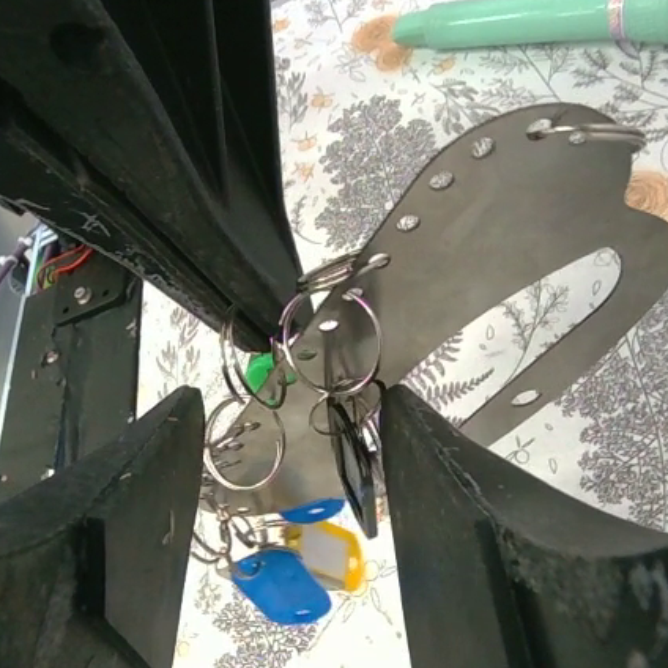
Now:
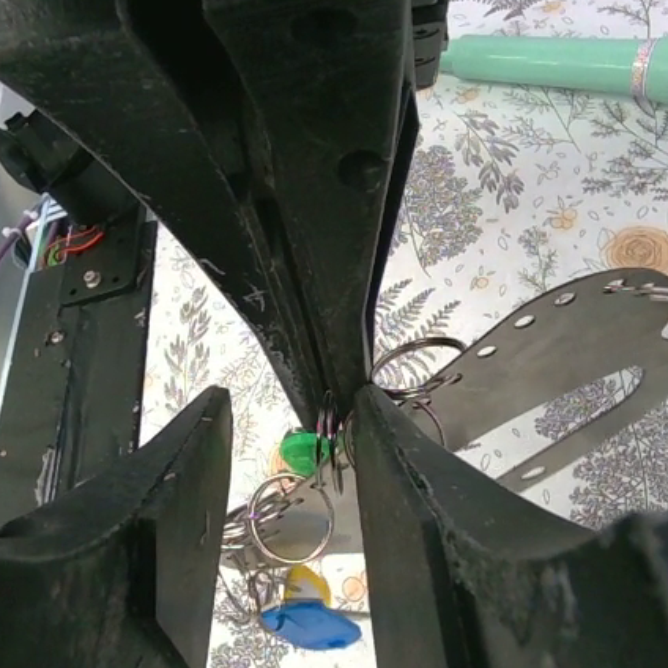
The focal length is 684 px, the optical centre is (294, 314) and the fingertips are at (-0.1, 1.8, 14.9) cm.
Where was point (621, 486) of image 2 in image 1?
[633, 445]
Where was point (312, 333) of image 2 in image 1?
[172, 244]
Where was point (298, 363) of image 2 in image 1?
[181, 280]
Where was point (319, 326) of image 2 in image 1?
[173, 235]
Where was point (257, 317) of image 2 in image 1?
[110, 244]
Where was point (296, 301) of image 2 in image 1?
[133, 215]
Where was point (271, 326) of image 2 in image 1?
[129, 250]
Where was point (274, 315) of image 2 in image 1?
[123, 237]
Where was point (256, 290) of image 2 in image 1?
[88, 216]
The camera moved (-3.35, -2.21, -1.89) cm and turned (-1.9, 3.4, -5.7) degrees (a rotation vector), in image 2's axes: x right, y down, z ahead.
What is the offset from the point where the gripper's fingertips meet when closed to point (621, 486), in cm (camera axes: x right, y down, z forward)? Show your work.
Same point in image 1: (633, 445)
Lens distortion: small
Corrected for the turn = (633, 445) rotated by (1.9, -3.4, 5.7) degrees = (569, 448)
Disparity in x = 569 - 621 = -52 px
Pixels from centre = 569 - 294 = 275 px
Depth = (focal length × move right - pixels from centre × move ahead) / disparity = (684 × (-3.35) - 275 × (-1.89)) / (-52) = (-2291.4 - (-519.75)) / (-52) = -1771.65 / (-52) = 34.1 cm
Right of the camera ≈ 16.4 cm
Down from the camera ≈ 8.6 cm
Offset = (right, down, depth) - fingertips = (16.4, 8.6, 34.1) - (-0.1, 1.8, 14.9) = (16.5, 6.8, 19.2) cm
Is that point where the fingertips would close? no
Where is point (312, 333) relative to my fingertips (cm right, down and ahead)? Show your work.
Same point in image 1: (172, 244)
Lens distortion: small
Corrected for the turn = (172, 244) rotated by (1.9, -3.4, 5.7) degrees = (138, 206)
Disparity in x = 138 - 312 = -174 px
Pixels from centre = 138 - 294 = -156 px
Depth = (focal length × move right - pixels from centre × move ahead) / disparity = (684 × (-3.35) - (-156) × (-1.89)) / (-174) = (-2291.4 - 294.84) / (-174) = -2586.24 / (-174) = 14.9 cm
Right of the camera = (x - centre x) × depth / focal length = (312 - 294) × 14.9 / 684 = 0.4 cm
Down from the camera = (y - centre y) × depth / focal length = (333 - 314) × 14.9 / 684 = 0.4 cm
Offset = (right, down, depth) - fingertips = (0.4, 0.4, 14.9) - (-0.1, 1.8, 14.9) = (0.5, -1.4, 0.0) cm
Is that point where the fingertips would close? maybe
